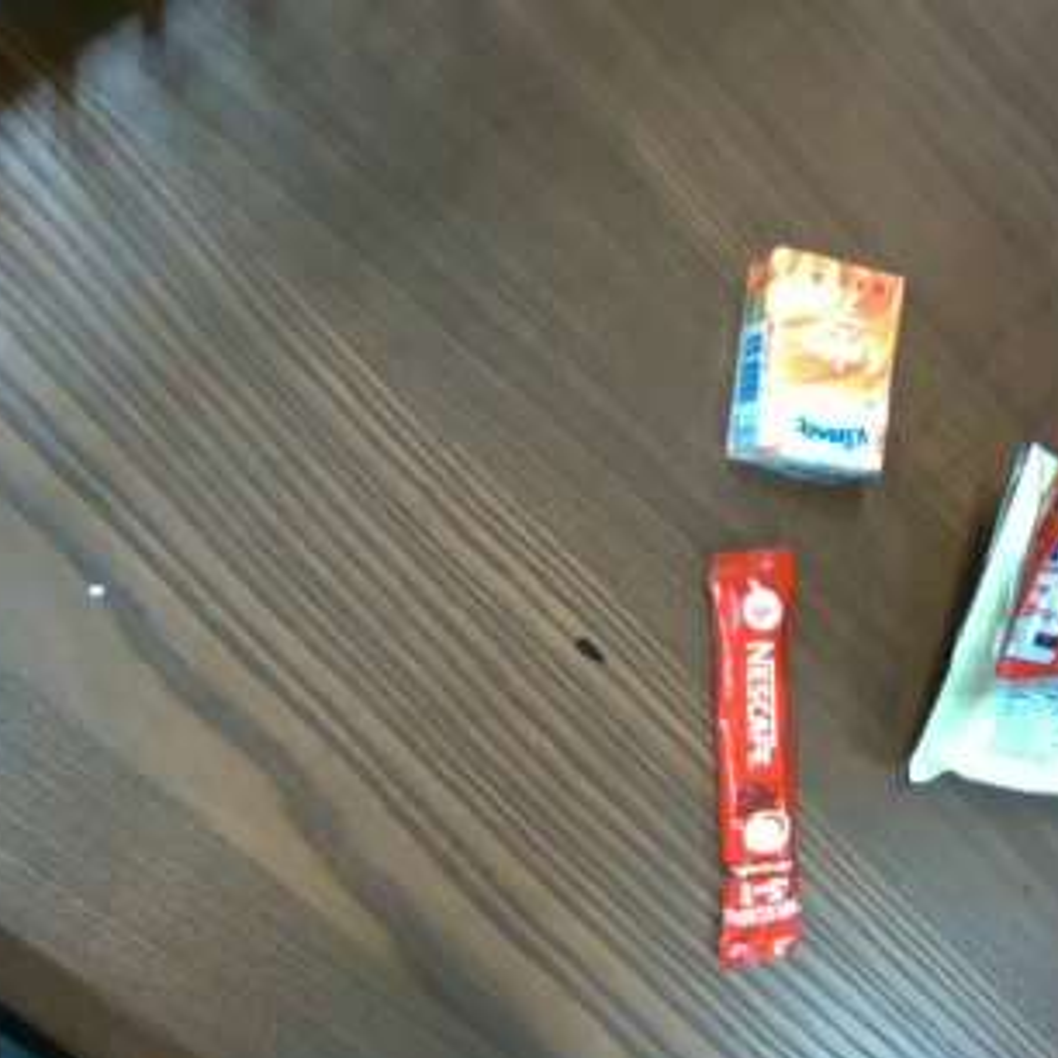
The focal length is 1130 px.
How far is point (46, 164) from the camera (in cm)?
34.7
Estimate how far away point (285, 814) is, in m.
0.378
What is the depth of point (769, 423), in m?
0.395
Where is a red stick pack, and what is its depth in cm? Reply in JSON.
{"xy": [755, 575], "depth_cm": 41.3}
